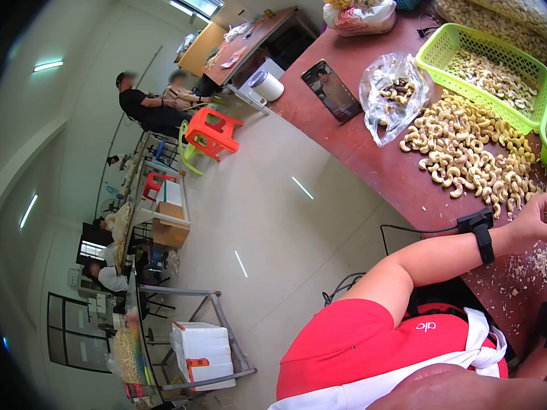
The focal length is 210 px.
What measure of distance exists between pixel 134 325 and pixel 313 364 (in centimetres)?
119.7

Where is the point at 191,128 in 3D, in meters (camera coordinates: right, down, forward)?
(-0.792, -0.721, 1.796)

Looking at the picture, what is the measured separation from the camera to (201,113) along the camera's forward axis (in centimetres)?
174.3

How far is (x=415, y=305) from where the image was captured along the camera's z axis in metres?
0.328

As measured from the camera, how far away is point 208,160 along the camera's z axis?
235.9 centimetres

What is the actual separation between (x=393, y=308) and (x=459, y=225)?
0.182m

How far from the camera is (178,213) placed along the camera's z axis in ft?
7.832

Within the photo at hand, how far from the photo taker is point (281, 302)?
1.178 meters

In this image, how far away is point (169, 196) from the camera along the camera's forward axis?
2558mm

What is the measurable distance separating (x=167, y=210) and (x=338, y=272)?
2074 millimetres

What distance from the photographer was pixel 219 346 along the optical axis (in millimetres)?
1110

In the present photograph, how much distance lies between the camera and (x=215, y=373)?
3.280 feet

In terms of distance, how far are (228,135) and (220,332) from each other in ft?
5.535

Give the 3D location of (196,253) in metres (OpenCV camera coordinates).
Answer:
(-0.814, 0.499, 2.069)

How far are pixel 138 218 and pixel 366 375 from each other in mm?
2247

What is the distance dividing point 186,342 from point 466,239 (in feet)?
4.612

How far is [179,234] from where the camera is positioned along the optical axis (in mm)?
2245

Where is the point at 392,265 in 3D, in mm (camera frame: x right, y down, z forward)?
(181, 93, 276)
